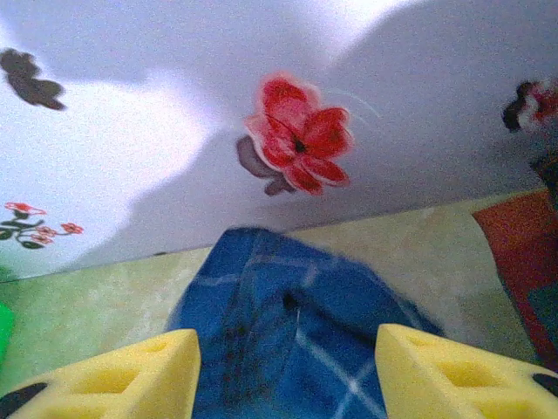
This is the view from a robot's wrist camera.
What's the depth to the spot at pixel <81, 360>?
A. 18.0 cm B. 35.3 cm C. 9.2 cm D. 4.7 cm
B. 35.3 cm
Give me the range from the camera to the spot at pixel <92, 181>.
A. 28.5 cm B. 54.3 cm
A. 28.5 cm
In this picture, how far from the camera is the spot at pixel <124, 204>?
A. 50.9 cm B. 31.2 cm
B. 31.2 cm
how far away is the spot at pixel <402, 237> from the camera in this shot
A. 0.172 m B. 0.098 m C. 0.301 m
C. 0.301 m
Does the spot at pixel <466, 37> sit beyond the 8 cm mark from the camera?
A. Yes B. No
A. Yes
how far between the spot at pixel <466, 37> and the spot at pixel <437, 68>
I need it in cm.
2.0 cm
